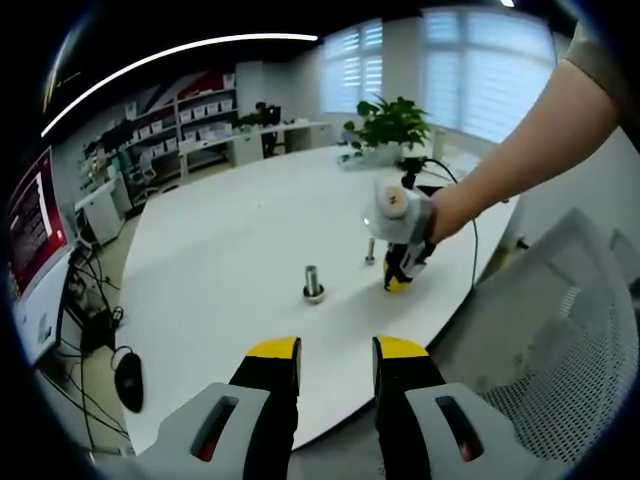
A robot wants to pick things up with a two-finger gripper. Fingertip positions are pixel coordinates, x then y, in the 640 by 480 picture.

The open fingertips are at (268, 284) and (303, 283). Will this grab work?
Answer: No

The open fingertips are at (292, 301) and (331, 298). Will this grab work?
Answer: No

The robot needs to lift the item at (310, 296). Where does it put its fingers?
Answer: [[300, 285], [324, 282]]

